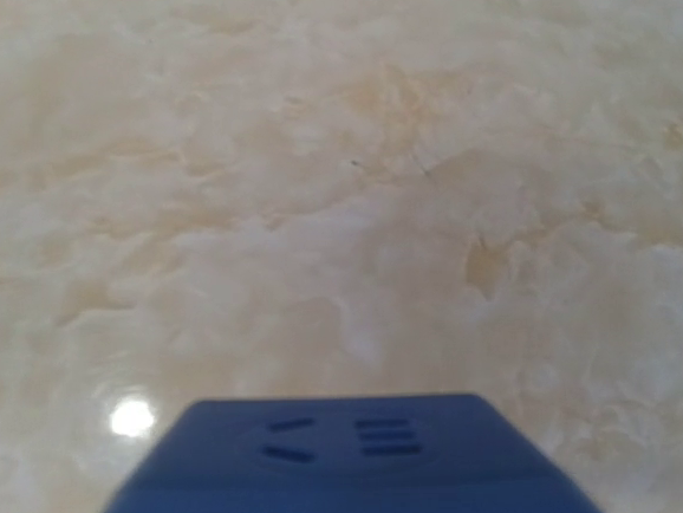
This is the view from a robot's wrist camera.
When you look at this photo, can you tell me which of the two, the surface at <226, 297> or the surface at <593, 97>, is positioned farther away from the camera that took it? I'd go with the surface at <593, 97>.
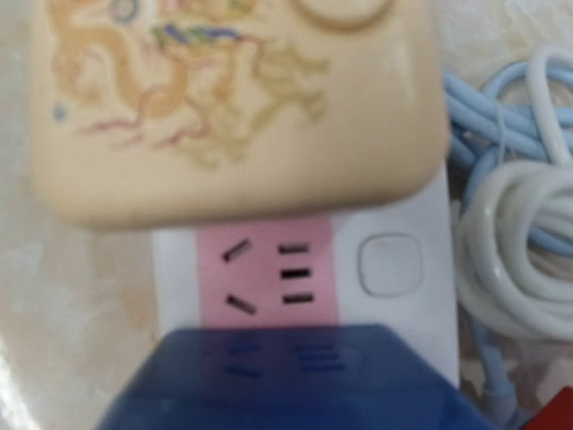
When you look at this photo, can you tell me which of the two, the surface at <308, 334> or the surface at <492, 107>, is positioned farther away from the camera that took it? I'd go with the surface at <492, 107>.
